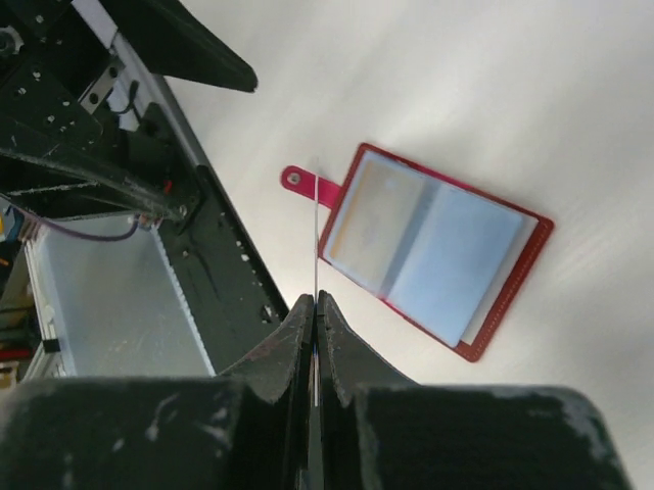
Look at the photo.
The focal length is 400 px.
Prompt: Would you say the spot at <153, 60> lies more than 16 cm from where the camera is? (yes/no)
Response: Yes.

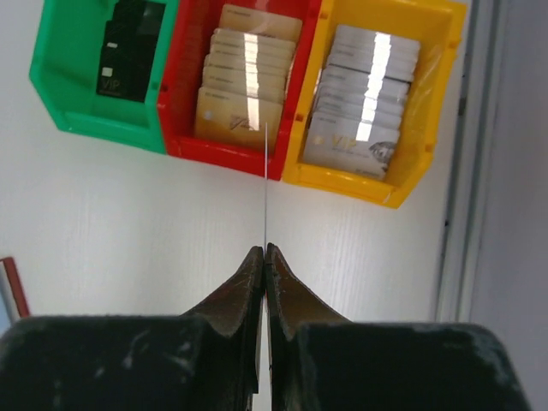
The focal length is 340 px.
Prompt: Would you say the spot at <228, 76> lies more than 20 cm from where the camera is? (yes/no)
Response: Yes.

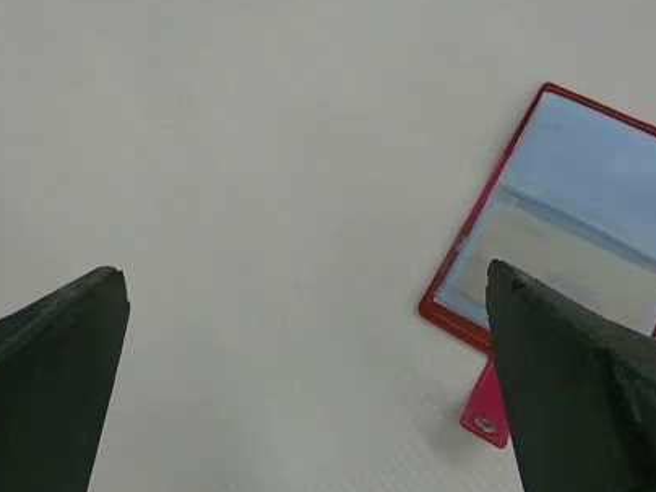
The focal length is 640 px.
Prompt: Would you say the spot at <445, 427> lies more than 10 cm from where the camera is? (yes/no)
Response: Yes.

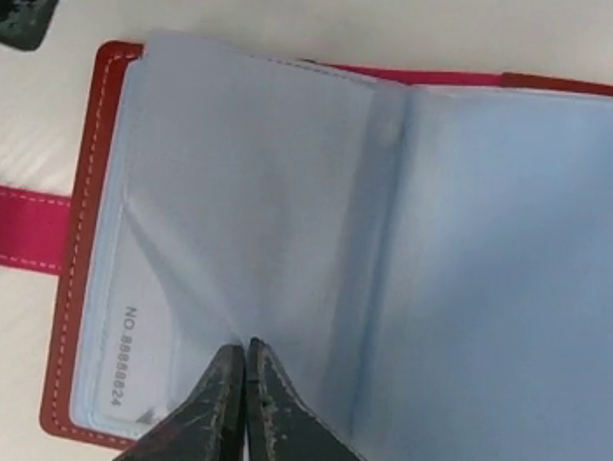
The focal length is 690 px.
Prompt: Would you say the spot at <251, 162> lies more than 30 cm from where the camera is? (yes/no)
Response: No.

